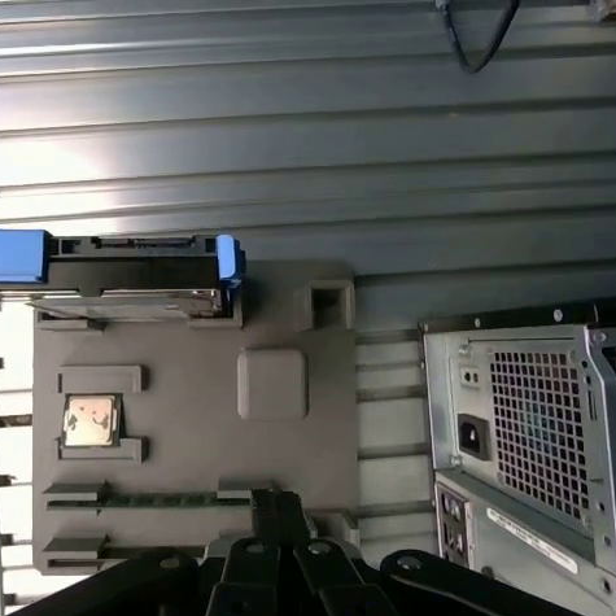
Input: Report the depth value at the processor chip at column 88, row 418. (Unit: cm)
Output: 33 centimetres, roughly.
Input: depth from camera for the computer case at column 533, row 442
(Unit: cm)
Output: Approximately 26 centimetres.
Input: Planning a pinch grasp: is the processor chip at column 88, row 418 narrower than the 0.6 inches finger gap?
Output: no
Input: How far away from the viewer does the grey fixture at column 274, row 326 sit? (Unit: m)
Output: I'd estimate 0.35 metres.
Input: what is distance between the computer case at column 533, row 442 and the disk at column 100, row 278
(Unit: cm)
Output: 22 centimetres or so.
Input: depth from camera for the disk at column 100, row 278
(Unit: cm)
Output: That's 20 centimetres.
